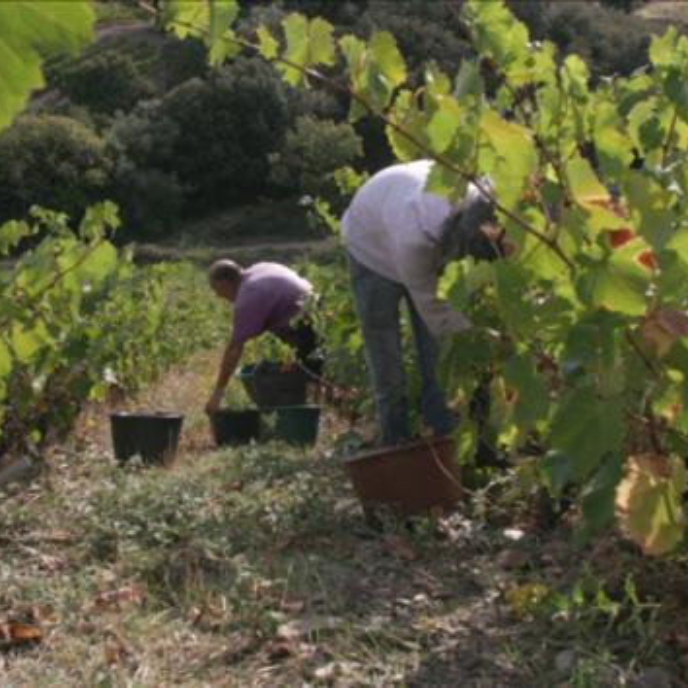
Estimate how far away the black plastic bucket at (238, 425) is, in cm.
481.2
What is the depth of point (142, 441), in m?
4.348
